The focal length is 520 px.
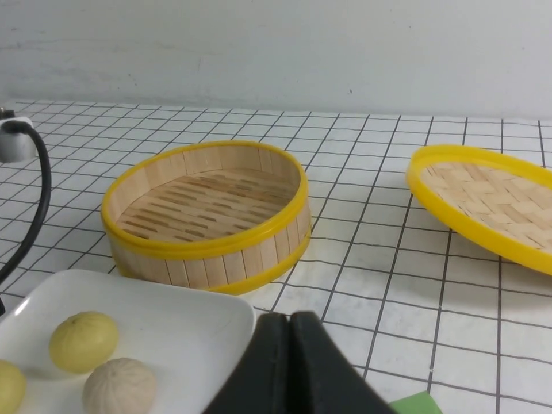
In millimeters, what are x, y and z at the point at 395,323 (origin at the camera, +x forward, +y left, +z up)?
(451, -103, -101)

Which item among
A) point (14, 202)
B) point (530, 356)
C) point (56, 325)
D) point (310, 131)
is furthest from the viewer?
point (310, 131)

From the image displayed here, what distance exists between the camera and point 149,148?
31.26 inches

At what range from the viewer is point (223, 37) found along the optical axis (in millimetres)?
830

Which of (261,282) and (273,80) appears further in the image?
(273,80)

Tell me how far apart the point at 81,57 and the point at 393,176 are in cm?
60.9

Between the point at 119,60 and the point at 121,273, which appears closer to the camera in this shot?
the point at 121,273

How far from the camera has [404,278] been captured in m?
0.498

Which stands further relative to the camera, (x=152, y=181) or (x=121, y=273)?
(x=152, y=181)

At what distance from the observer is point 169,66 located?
887mm

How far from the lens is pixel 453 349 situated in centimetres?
42.2

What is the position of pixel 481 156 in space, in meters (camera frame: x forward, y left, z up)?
(0.568, -0.221, 0.055)

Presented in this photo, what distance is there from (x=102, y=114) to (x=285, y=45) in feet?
1.169

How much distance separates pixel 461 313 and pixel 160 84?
0.662 meters

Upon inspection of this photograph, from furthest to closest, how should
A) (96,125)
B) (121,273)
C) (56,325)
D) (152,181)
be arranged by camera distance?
(96,125)
(152,181)
(121,273)
(56,325)

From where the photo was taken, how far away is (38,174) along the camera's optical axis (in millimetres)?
756

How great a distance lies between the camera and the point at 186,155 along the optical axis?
0.623 m

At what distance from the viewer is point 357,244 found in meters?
0.548

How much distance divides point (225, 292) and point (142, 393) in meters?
0.138

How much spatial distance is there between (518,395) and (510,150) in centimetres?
39.5

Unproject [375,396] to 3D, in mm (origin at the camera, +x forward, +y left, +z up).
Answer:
(81, -15, -30)

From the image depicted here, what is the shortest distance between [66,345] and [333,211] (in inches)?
12.63

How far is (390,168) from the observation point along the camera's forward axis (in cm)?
67.8
